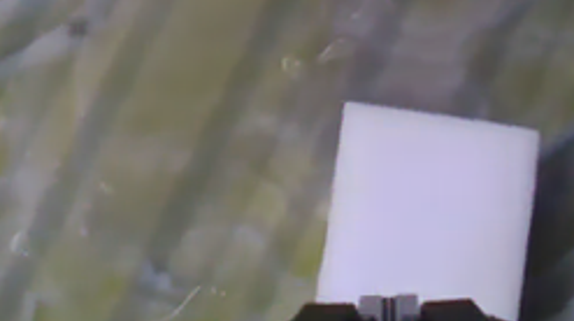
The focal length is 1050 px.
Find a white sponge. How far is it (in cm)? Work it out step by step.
Position in the image: (435, 173)
Edges: (333, 201), (529, 226)
Apparent span = sqrt((529 - 333)^2 + (226 - 201)^2) = 198 px
True span ≈ 6.8 cm
Depth = focal length * true span / apparent span = 1050 * 6.8 / 198 = 36.1 cm
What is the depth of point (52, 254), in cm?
37.7
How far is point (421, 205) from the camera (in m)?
0.359
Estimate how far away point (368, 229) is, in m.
0.358
